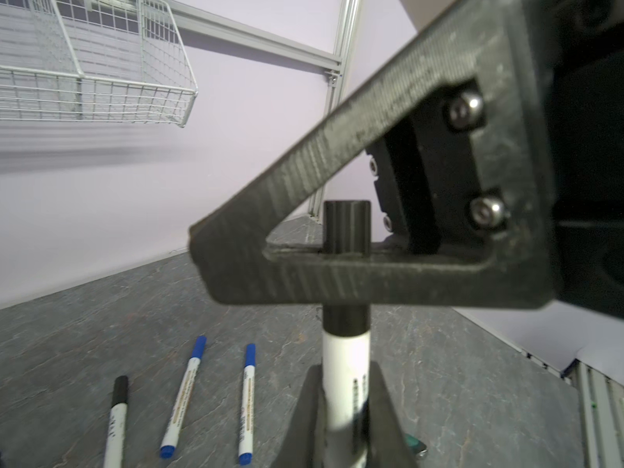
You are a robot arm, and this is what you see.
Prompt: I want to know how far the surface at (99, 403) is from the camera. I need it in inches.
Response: About 12.9 inches.

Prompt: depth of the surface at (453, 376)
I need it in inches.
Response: About 16.3 inches.

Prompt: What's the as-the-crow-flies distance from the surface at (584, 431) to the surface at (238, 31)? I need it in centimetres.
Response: About 82.6 centimetres.

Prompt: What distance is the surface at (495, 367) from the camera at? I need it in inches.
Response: About 17.3 inches.

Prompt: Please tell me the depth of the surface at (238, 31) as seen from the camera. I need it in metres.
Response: About 0.466 metres.

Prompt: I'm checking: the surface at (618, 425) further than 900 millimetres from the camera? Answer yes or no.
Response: No.

